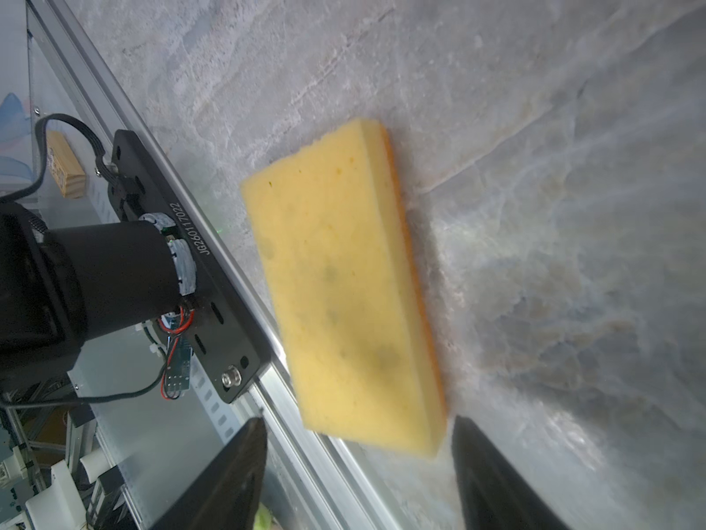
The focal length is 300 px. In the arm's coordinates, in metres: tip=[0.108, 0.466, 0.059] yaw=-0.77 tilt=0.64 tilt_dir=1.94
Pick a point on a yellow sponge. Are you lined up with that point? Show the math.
Yellow sponge: pixel (324, 205)
Going straight down, the gripper lands at: (390, 393)
Error right in the picture ≈ -0.028 m
Error up in the picture ≈ 0.066 m
Picture right, in the arm's axes = (cos(yaw), sin(yaw)) = (cos(-0.77), sin(-0.77)) = (0.718, -0.696)
Picture up, in the arm's axes = (-sin(yaw), cos(yaw)) = (0.696, 0.718)
Move = error right × picture right + error up × picture up = -0.028 × (0.718, -0.696) + 0.066 × (0.696, 0.718) = (0.026, 0.067) m
New position = tip + move = (0.108, 0.466) + (0.026, 0.067) = (0.134, 0.533) m
Distance to move = √(0.026² + 0.067²) = 0.072 m
Lined up (within 0.02 m)? 0.072 ≥ 0.02, so no
